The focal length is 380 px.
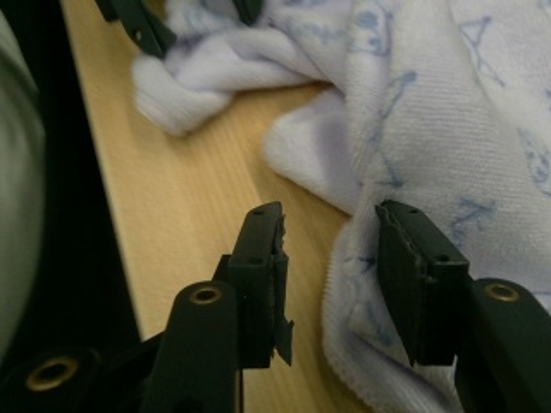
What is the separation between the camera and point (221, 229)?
13.4cm

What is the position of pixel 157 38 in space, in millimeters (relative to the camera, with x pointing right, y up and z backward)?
(-43, 62, -141)

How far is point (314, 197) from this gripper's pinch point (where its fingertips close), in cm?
2.7

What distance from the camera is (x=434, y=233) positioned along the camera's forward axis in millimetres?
78

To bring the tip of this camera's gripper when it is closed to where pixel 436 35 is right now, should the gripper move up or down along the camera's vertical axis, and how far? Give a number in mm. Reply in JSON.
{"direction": "up", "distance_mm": 51}

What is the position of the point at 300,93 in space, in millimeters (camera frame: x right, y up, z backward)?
(11, 47, -155)

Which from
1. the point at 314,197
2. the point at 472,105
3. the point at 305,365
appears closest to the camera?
the point at 472,105

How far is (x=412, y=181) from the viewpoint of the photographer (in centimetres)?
9.2

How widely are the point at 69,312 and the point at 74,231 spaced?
38 mm

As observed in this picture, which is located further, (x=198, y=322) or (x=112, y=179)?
(x=112, y=179)

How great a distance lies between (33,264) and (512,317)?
0.624 ft

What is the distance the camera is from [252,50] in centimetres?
14.4

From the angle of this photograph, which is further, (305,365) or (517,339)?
(305,365)

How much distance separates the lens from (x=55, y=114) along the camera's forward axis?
0.651ft

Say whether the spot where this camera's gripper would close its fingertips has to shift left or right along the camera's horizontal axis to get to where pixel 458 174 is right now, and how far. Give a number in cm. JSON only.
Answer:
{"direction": "right", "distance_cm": 2.9}

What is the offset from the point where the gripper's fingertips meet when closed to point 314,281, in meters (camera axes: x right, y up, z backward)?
(-0.003, -0.019, -0.013)

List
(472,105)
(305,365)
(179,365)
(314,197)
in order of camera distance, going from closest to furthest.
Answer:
(179,365) → (472,105) → (305,365) → (314,197)

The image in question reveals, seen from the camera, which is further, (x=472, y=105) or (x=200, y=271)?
(x=200, y=271)

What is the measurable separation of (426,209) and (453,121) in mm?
23

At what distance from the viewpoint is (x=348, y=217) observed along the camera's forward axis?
132mm

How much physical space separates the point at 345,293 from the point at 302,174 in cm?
4.4

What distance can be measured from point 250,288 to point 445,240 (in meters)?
0.04

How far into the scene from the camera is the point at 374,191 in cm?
9.5

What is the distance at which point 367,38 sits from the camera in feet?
0.32

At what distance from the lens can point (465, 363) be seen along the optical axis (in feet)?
0.22

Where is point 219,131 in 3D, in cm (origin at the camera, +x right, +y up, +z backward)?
(-2.2, 3.0, -15.0)
